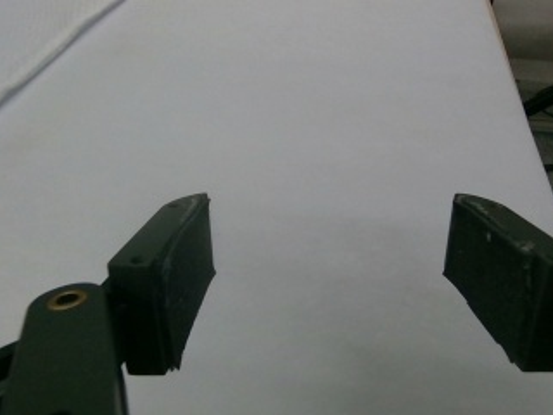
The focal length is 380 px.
As for the spot at pixel [277, 272] and the spot at pixel [28, 239], the farther away is the spot at pixel [28, 239].
As far as I can tell, the spot at pixel [514, 327] is 7.5 centimetres from the camera.
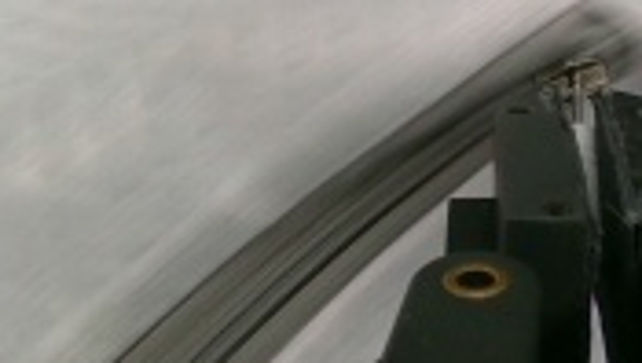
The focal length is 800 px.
As far as I can tell, the spot at pixel [177, 159] is 17.1 centimetres from the camera.
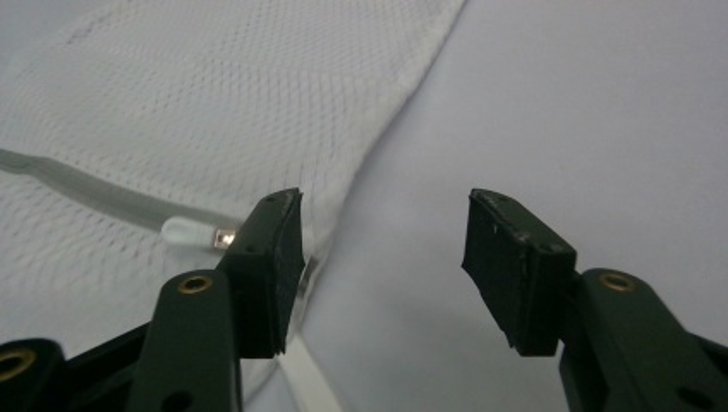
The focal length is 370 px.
As far as I can tell, the spot at pixel [524, 23] is 23.2 centimetres from the camera.
